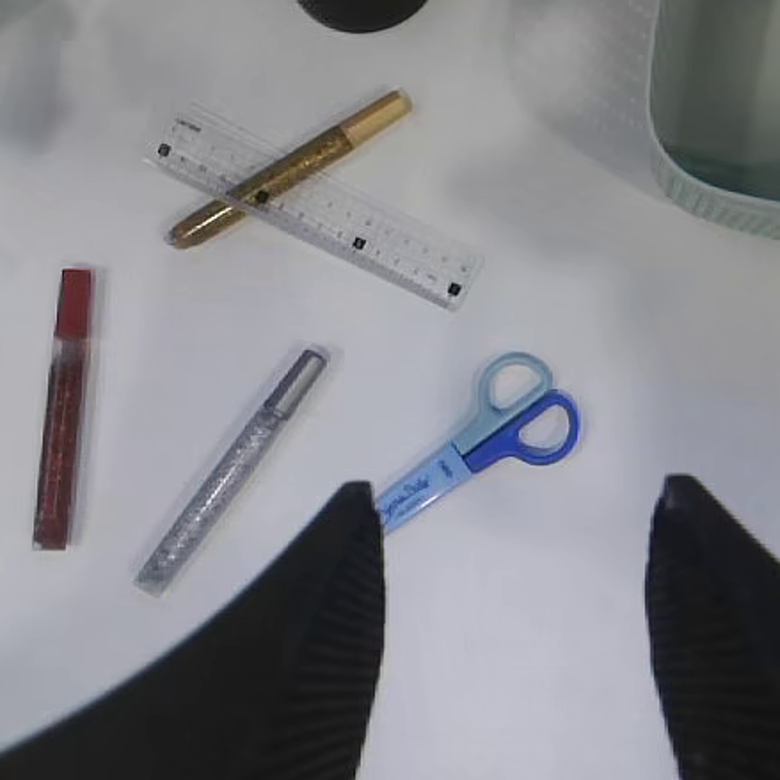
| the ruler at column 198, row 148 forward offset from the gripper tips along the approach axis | 31 centimetres. |
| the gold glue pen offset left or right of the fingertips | Left by 6 centimetres. |
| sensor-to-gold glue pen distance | 42 centimetres. |
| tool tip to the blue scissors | 28 centimetres. |
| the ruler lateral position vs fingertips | Left by 14 centimetres. |
